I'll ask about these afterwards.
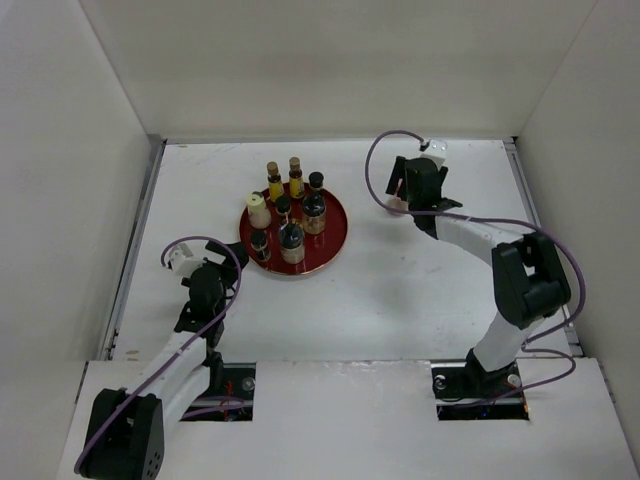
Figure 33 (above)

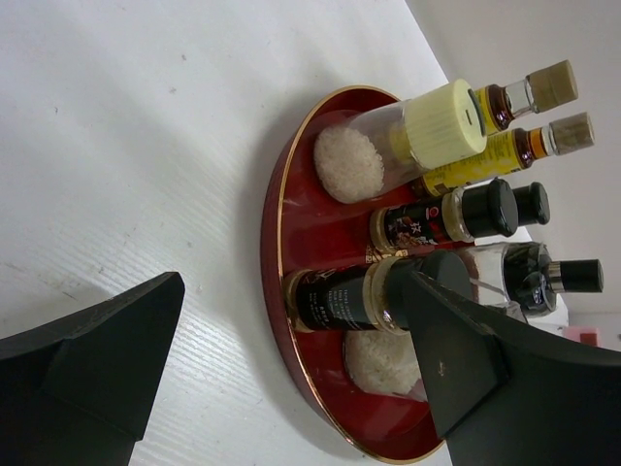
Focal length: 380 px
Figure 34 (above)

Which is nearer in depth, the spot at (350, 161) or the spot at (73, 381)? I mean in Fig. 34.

the spot at (73, 381)

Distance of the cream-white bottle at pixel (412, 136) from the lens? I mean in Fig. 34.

approx. 23.0cm

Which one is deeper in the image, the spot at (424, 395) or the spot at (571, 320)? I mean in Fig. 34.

the spot at (571, 320)

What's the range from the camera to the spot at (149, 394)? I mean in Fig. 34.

approx. 12.2cm

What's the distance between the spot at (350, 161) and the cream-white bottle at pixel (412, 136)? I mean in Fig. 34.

approx. 4.8cm

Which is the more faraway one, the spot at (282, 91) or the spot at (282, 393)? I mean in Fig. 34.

the spot at (282, 91)

